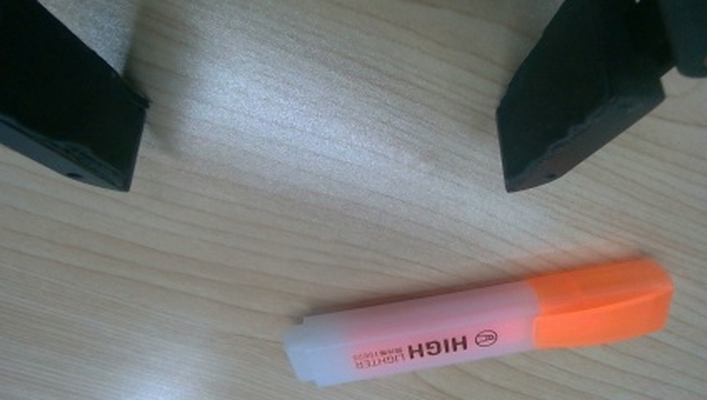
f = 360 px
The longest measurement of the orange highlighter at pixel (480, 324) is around 12 centimetres.
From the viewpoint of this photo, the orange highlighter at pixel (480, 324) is 11 centimetres away.
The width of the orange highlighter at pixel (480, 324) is 2 centimetres.
